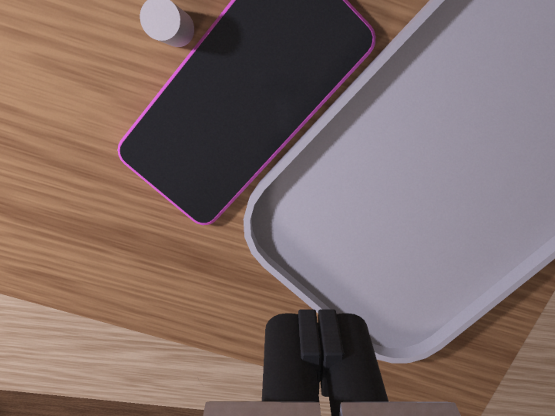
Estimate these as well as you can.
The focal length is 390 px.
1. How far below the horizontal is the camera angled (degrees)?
~73 deg
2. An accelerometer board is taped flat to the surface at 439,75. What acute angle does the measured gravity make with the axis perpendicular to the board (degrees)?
~0 deg
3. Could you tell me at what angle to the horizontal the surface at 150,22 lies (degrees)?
~0 deg
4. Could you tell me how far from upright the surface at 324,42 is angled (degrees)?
~90 deg
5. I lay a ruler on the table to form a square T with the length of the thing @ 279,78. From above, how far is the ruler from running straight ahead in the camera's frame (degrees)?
~47 deg
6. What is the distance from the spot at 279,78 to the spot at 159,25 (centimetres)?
~7 cm
